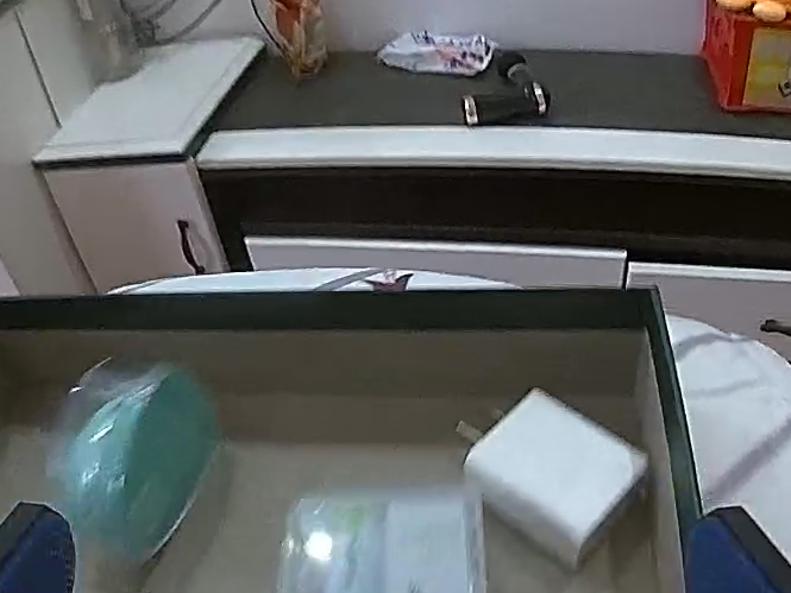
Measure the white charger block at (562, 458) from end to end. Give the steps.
Actual span ≈ 4.5 cm
Edge pixels: (510, 526), (592, 422)
Apparent span = √((592 − 510)² + (526 − 422)²) = 132 px
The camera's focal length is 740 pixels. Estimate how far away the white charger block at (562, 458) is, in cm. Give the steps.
Depth = focal length × actual span ÷ apparent span = 740 × 4.5 ÷ 132 = 25.2 cm
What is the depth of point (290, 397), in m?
0.293
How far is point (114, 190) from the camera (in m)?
1.152
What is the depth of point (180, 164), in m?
1.090
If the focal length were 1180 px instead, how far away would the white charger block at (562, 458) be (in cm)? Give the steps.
Depth = focal length × actual span ÷ apparent span = 1180 × 4.5 ÷ 132 = 40.2 cm
